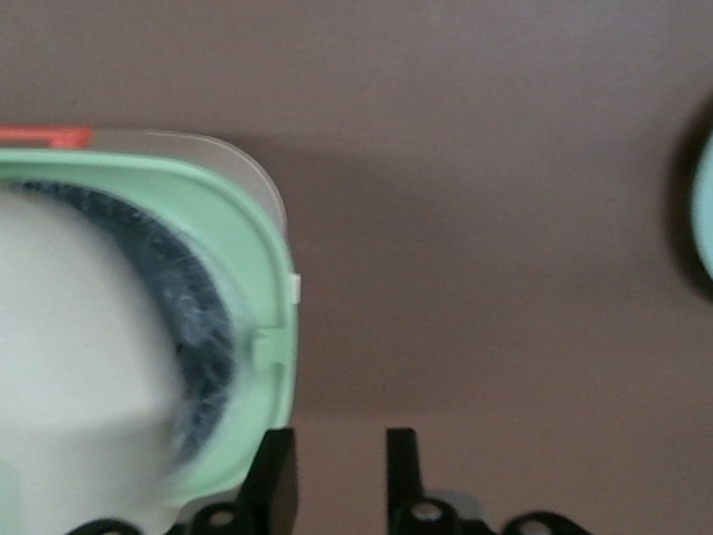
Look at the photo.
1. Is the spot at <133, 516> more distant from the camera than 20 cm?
Yes
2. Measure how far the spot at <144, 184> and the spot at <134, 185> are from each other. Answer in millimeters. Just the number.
4
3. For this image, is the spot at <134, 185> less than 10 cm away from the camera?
No
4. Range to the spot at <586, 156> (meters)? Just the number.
0.428
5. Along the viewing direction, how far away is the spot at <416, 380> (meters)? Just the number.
0.465
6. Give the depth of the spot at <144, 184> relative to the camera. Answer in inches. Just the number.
9.6
